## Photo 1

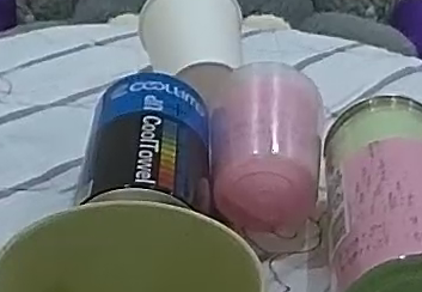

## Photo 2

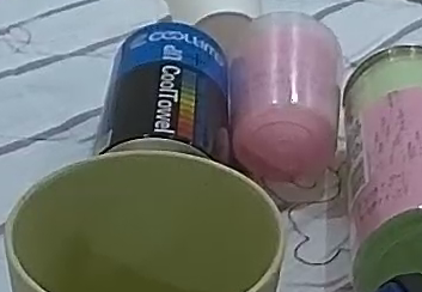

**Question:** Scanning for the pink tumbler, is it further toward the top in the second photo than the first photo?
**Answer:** yes

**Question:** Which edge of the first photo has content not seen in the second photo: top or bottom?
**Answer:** top

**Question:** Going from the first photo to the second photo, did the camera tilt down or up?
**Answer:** down

